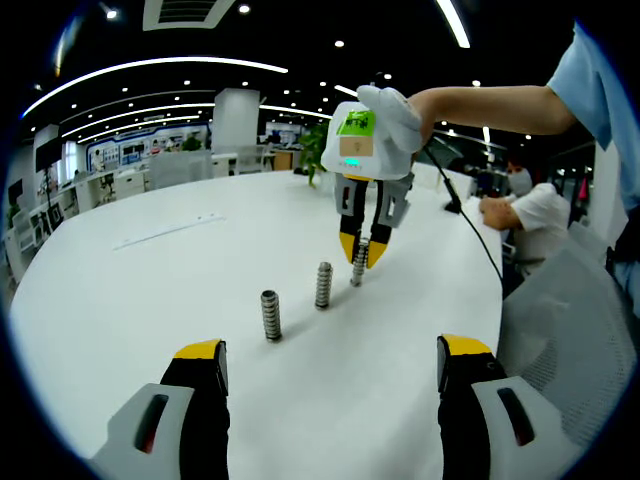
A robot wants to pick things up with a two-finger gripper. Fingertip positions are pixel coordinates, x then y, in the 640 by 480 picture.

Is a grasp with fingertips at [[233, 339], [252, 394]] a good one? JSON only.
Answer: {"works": false, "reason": "misses"}

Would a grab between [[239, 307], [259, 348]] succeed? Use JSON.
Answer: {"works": false, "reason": "slips"}

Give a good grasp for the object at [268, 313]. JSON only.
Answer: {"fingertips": [[252, 312], [291, 325]]}

